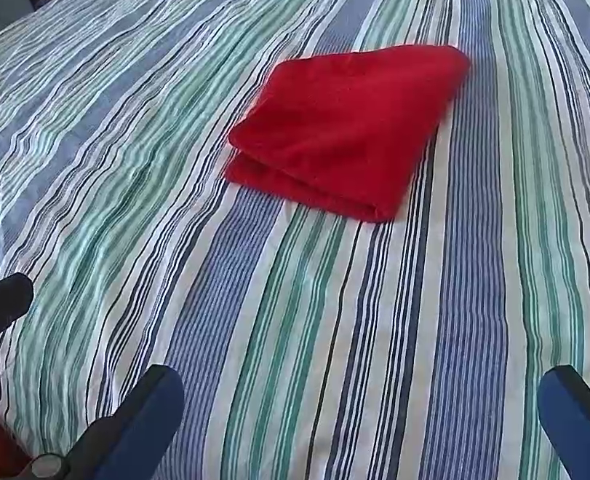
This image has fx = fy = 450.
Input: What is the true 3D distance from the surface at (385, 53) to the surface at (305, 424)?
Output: 44.0 centimeters
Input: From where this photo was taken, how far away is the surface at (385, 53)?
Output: 52.1 centimeters
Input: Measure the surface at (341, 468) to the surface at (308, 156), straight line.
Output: 26.8 centimeters
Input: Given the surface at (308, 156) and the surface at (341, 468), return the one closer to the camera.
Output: The surface at (341, 468)
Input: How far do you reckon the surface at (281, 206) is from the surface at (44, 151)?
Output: 40.3 centimeters
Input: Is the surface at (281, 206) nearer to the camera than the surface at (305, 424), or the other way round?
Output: The surface at (305, 424)
